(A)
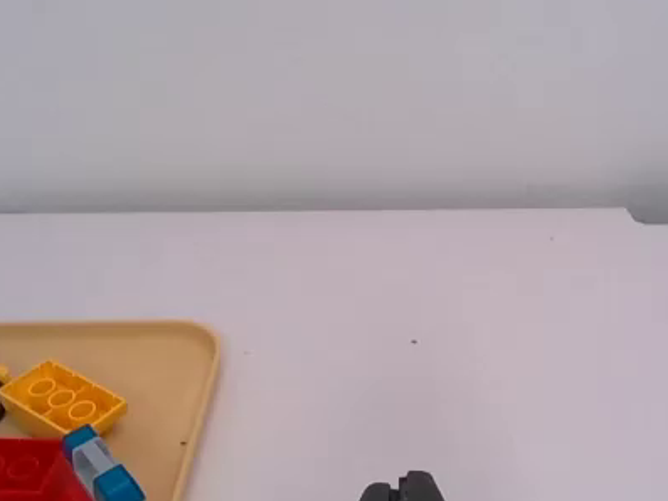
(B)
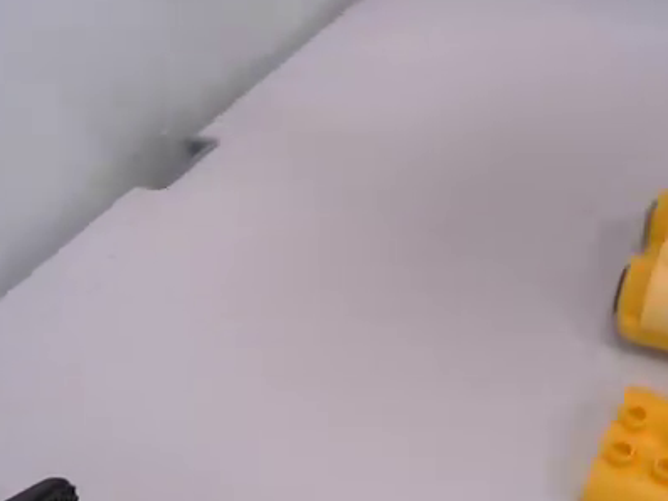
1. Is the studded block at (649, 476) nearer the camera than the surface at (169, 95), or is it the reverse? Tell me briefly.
The studded block at (649, 476).
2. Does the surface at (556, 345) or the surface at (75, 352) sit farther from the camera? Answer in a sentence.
The farther one is the surface at (75, 352).
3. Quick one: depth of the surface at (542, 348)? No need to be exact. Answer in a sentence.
That's 29 cm.
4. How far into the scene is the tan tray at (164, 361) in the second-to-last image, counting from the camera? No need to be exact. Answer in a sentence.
It's about 40 cm away.
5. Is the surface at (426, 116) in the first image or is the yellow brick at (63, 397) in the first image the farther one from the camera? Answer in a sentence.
My answer is the surface at (426, 116) in the first image.
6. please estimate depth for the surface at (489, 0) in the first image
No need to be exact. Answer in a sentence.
It's 50 cm away.
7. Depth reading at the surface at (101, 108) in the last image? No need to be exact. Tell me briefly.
49 cm from the camera.
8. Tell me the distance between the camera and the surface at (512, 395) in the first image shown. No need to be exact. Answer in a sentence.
It's 36 cm away.
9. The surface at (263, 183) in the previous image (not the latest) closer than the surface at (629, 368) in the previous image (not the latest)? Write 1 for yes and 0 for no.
0
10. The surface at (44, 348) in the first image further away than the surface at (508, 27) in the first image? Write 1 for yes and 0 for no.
0
